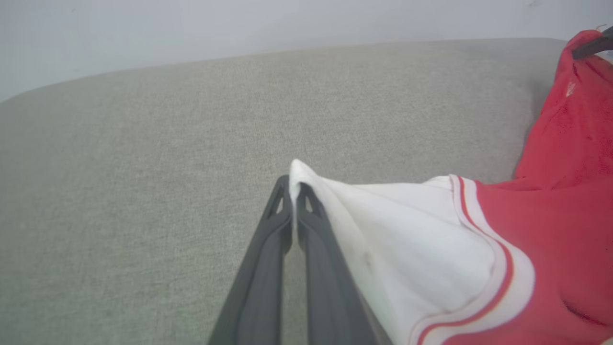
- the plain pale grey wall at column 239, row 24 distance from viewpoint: 0.478 metres
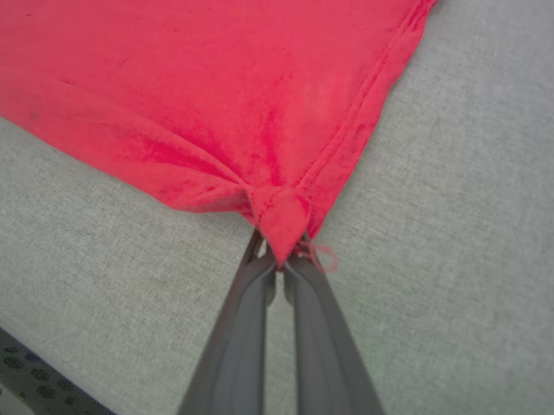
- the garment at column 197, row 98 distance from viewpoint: 0.158 metres
